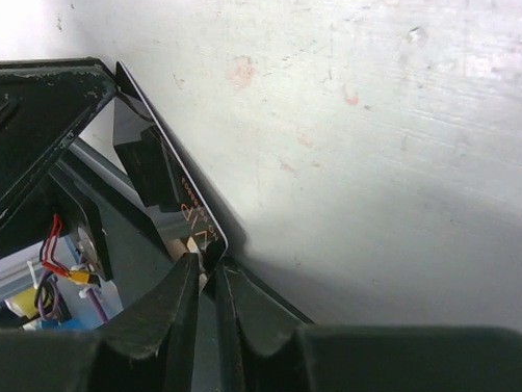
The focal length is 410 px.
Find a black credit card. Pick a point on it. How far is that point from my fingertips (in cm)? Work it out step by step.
Where the fingertips would meet: at (207, 262), depth ≈ 14.9 cm
Black credit card: at (181, 216), depth ≈ 16.6 cm
Ahead = object depth - fingertip depth = 16.6 - 14.9 = 1.7 cm
Right of the fingertips ≈ -1.1 cm
Down from the fingertips ≈ -1.6 cm
Straight-line distance = √(ahead² + right² + down²) = √(1.7² + (-1.1)² + (-1.6)²) = 2.6 cm
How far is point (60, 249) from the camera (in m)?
0.430
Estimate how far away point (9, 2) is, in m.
0.259
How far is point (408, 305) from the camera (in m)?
0.088
